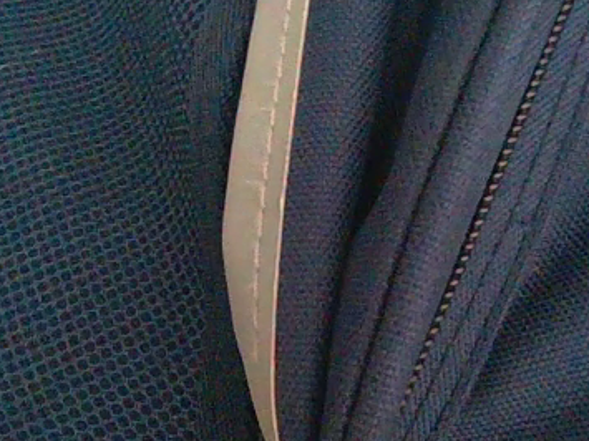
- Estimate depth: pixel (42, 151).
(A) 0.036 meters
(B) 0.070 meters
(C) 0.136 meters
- (C) 0.136 meters
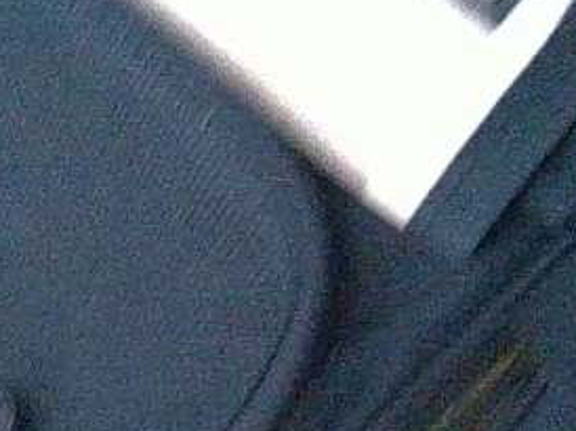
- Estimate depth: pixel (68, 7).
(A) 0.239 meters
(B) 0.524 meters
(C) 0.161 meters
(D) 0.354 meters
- (C) 0.161 meters
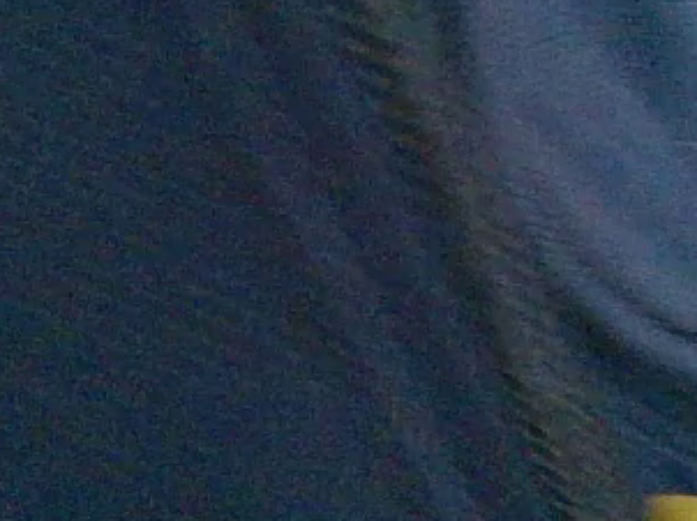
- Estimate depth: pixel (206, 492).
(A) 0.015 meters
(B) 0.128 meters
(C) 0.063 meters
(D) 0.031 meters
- (C) 0.063 meters
